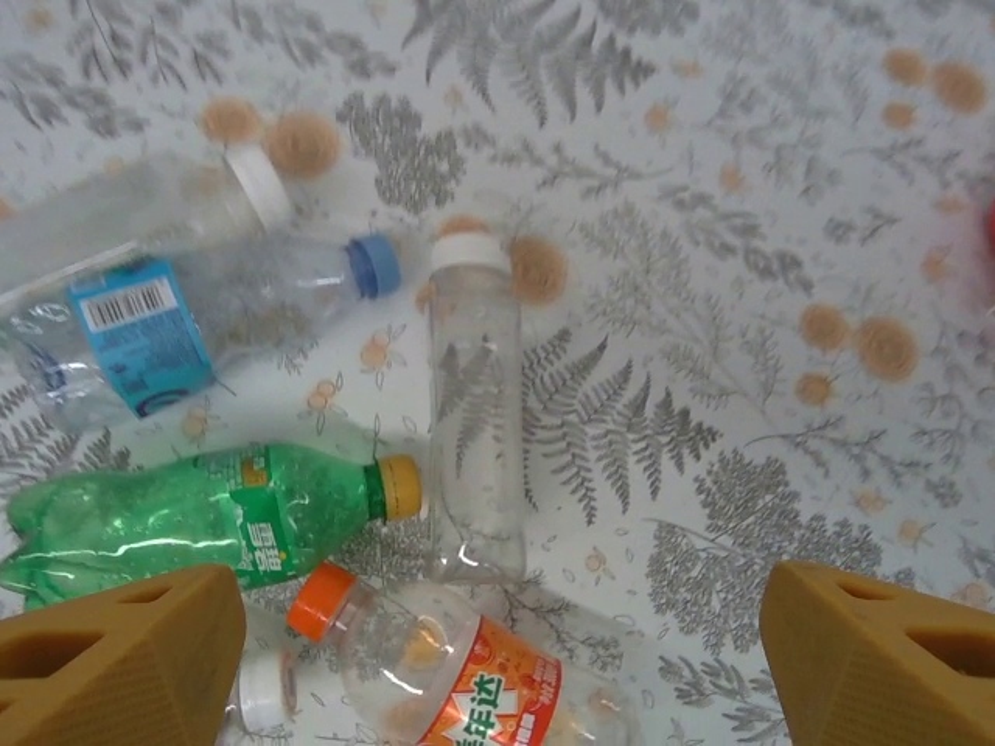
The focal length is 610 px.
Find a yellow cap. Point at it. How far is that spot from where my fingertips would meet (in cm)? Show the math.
Where the fingertips would meet: at (502, 594), depth ≈ 9.4 cm
Yellow cap: at (401, 487), depth ≈ 27.8 cm
Forward = object depth - fingertip depth = 27.8 - 9.4 = 18.4 cm
Right of the fingertips ≈ -4.5 cm
Down from the fingertips ≈ 1.8 cm
Straight-line distance = √(forward² + right² + down²) = √(18.4² + (-4.5)² + 1.8²) = 19.0 cm
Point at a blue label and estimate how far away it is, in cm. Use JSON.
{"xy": [148, 334], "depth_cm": 24.0}
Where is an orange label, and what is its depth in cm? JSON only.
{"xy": [467, 669], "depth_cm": 24.1}
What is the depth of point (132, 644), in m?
0.068
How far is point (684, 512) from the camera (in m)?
0.324
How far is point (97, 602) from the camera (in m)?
0.078
